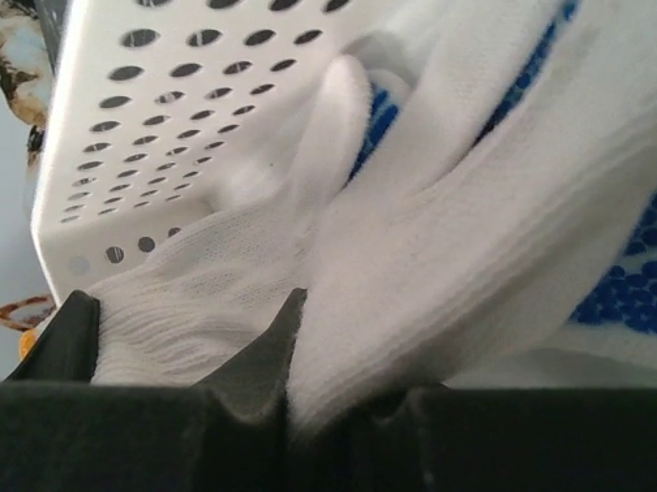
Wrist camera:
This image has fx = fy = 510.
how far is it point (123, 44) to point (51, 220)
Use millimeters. 124 millimeters
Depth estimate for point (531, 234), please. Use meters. 0.072 meters
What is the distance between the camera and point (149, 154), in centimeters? 17.9 centimeters
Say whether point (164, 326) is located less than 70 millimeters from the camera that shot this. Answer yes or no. no
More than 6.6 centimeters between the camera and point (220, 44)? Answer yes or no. yes
